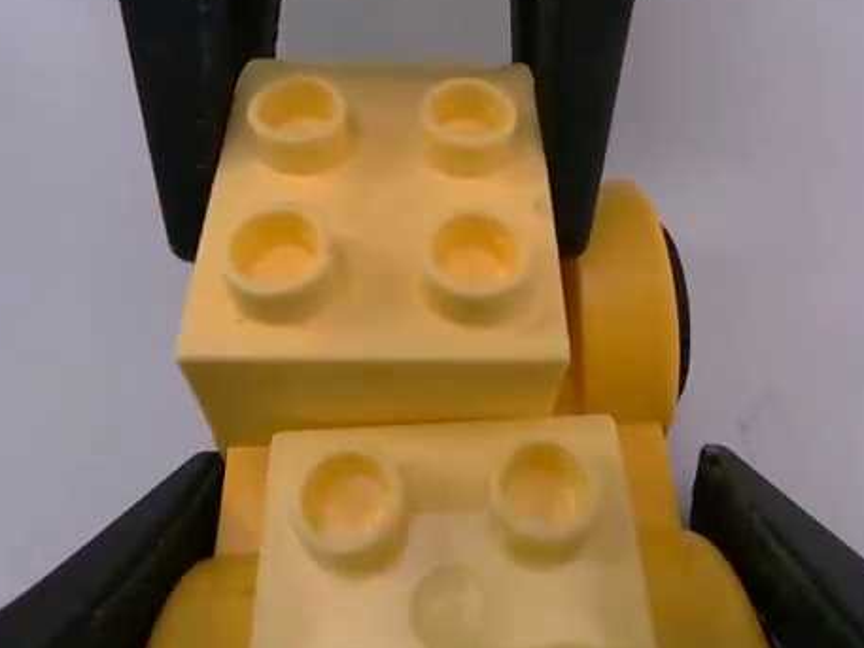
Prompt: To center the gripper's aim on the block @ (375, 284), which vertical direction in the camera picture?
Response: Up

Prompt: Find the depth of the block @ (375, 284). [meters] A rough figure will do.
Response: 0.07 meters

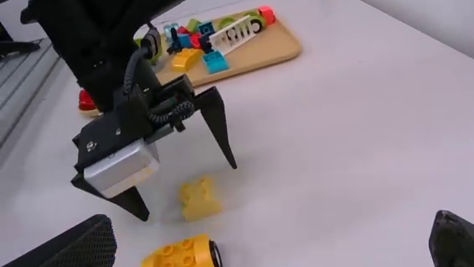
Prompt: Find the depth of the yellow block @ (198, 198). [meters] A rough figure will do.
Response: 0.31 meters

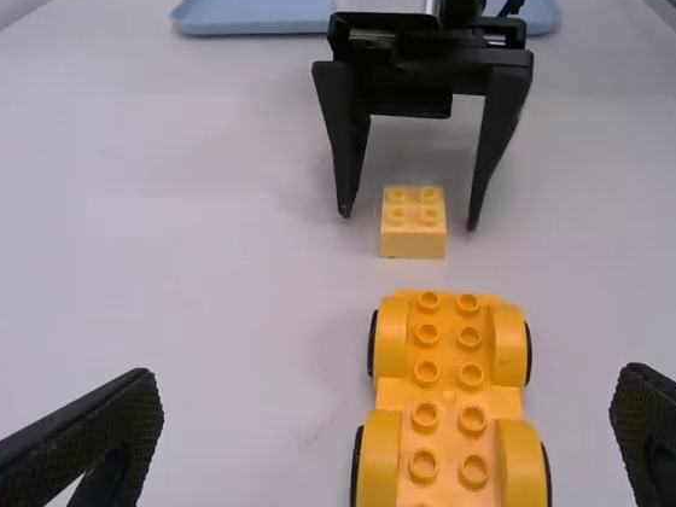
Prompt: Find the depth of the yellow-orange plastic block @ (414, 232). [meters] A rough figure will do.
Response: 0.23 meters

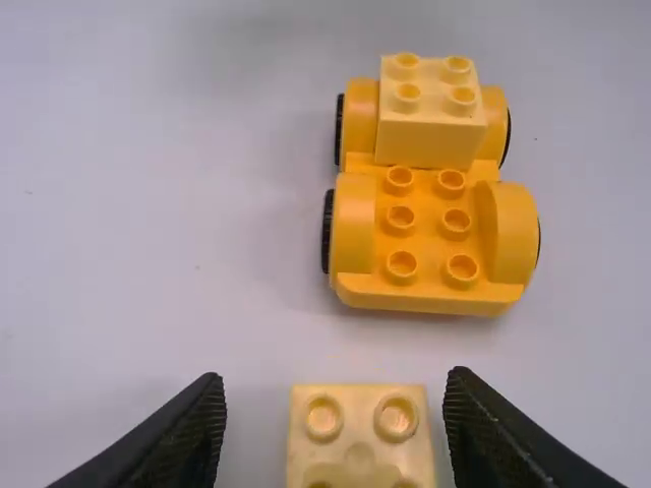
Prompt: Find the depth of the wheel @ (327, 224). [meters] A rough figure will do.
Response: 0.11 meters

